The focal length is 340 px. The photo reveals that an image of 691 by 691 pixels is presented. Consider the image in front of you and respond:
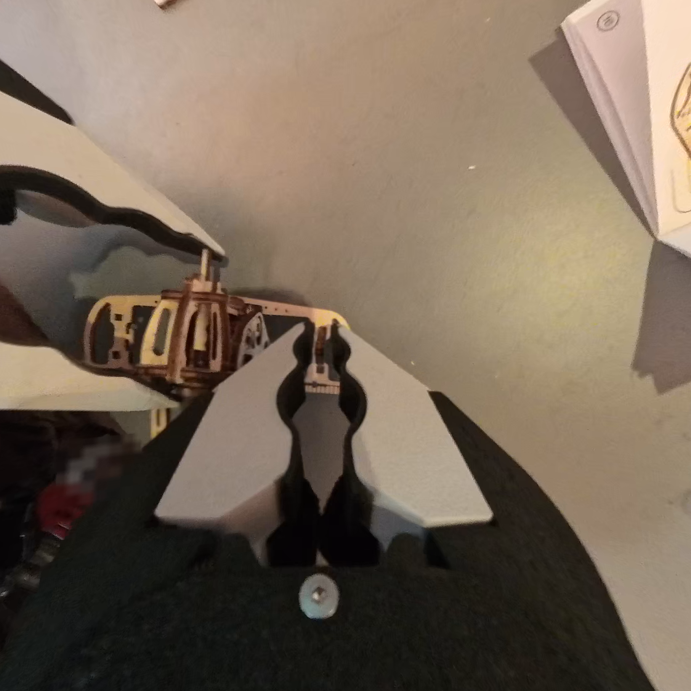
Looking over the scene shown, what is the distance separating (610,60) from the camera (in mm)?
133

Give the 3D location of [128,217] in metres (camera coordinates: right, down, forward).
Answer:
(-0.081, -0.047, 0.123)

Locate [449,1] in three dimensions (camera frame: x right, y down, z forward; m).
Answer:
(0.041, -0.137, 0.146)

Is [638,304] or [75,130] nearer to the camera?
[75,130]

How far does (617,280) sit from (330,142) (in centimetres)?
13.6

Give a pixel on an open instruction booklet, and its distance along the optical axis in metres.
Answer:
[686, 111], 0.122 metres

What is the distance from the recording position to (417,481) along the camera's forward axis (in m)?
0.070

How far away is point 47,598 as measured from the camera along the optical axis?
0.158 feet

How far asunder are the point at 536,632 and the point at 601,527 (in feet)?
0.508

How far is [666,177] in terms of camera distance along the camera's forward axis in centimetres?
13.1

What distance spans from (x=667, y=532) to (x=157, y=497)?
210 millimetres

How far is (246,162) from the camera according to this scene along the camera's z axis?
0.167 m

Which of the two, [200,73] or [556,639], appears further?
[200,73]

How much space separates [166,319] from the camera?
0.134 meters

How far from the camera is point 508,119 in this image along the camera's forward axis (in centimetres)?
14.7

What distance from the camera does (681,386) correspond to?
149 mm

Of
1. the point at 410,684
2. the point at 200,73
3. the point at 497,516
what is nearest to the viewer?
the point at 410,684

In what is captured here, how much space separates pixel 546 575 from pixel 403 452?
0.032 metres

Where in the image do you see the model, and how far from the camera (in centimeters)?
(183, 343), 12.2 centimeters
